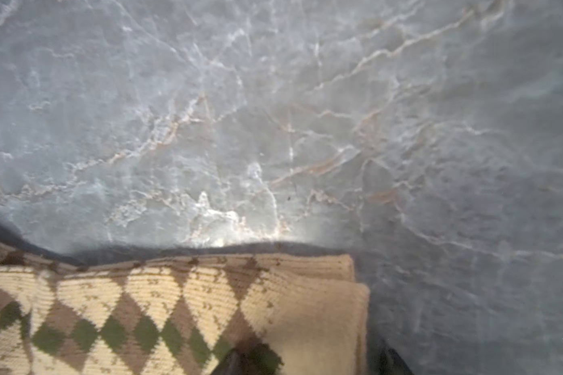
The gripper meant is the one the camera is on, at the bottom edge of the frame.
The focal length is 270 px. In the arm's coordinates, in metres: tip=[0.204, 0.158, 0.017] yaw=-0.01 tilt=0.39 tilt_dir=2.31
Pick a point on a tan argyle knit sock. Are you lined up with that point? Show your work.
Tan argyle knit sock: pixel (74, 353)
Spot straight below the gripper: (310, 368)
Error right in the image: about -0.108 m
Error up in the image: about -0.013 m (measured in the arm's xy plane; from this camera angle, the point appears above the landing spot)
Image right, in the arm's axes = (cos(yaw), sin(yaw)) = (cos(-0.01), sin(-0.01)) = (1.000, -0.010)
Image up, in the arm's axes = (-sin(yaw), cos(yaw)) = (0.010, 1.000)
Move = error right * image right + error up * image up = -0.108 * (1.000, -0.010) + (-0.013) * (0.010, 1.000) = (-0.108, -0.012) m
Goal = tip + move = (0.204, 0.158) + (-0.108, -0.012) = (0.096, 0.146) m
Length of the move = sqrt((-0.108)^2 + (-0.012)^2) = 0.109 m
Lined up (within 0.02 m)? 0.109 >= 0.02, so no
